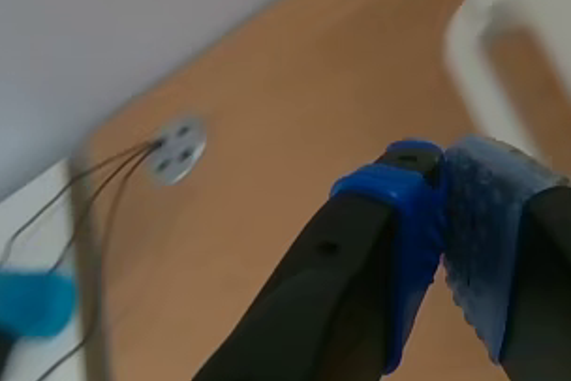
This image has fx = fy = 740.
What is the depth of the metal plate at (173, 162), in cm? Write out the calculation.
Physical size ≈ 7.5 cm
Edge pixels: (162, 182), (194, 117)
Size in pixels = sqrt((194 - 162)^2 + (182 - 117)^2) = 72 px
Distance from the camera = focal length * physical size / size in pixels = 740 * 7.5 / 72 = 77.1 cm
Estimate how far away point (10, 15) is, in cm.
69.3
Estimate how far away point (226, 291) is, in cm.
65.9
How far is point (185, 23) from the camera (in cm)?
77.2
